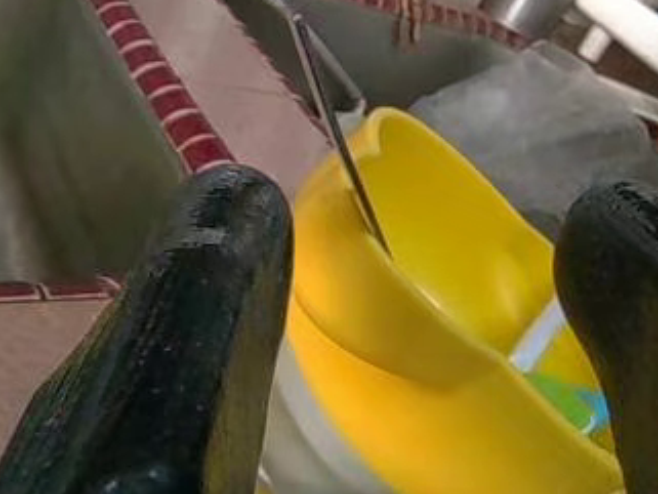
1. Which is the closer of the two, the point at (492, 259) or the point at (136, 15)? Use a full sentence.
Between the point at (492, 259) and the point at (136, 15), the one that comes first in depth is the point at (492, 259).
2. How far off is the yellow bowl at (454, 341) from whoever took this picture? (Unit: millimeters) Tell me briefly. Write "missing" for anything that's not in the picture.
The yellow bowl at (454, 341) sits 156 mm from the camera.
3. How far does the point at (76, 64) lie from the point of view of this shot? (Unit: millimeters) Use a full sentence.
Measured from the camera, the point at (76, 64) is 427 mm away.
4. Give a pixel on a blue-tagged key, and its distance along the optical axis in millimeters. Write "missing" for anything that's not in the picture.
missing
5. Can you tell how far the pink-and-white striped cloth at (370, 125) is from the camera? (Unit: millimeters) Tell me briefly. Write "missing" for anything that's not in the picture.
missing
